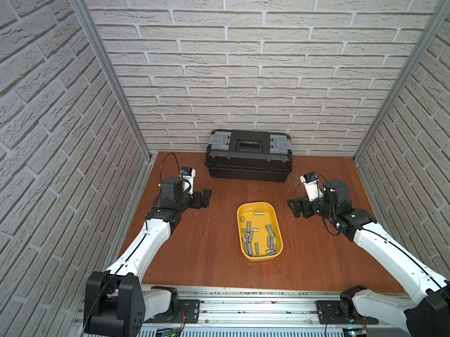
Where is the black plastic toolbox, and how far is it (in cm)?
(235, 155), 100.6 cm
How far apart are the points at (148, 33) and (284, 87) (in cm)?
56.8
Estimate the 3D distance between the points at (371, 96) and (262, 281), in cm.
92.8
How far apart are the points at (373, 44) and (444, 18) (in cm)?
20.4
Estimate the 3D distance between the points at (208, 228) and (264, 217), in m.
0.257
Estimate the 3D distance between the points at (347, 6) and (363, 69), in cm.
25.7
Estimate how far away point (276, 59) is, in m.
0.871
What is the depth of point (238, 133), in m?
1.107
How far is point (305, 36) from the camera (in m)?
0.806
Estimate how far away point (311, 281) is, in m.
0.827
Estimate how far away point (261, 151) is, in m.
1.008
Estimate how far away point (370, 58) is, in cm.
86.2
